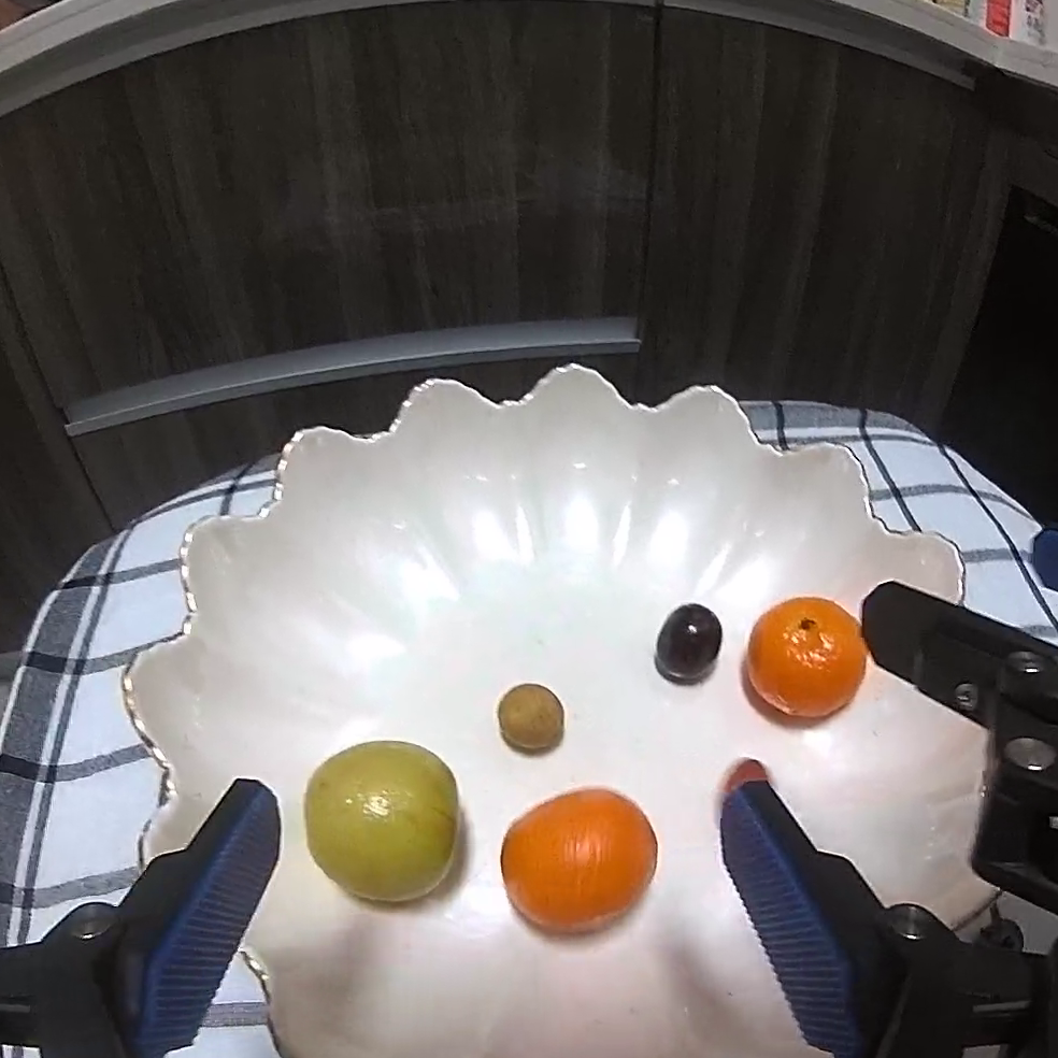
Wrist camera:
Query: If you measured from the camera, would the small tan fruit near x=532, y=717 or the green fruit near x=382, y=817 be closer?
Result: That's the green fruit.
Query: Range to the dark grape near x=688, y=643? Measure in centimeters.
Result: 23.7 cm from the camera.
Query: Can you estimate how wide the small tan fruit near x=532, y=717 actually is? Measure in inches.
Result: I'd put it at 0.9 in.
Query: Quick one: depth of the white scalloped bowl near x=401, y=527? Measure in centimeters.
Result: It's roughly 27.5 cm from the lens.
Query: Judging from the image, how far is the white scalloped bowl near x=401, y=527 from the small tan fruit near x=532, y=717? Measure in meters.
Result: Around 0.104 m, point to point.
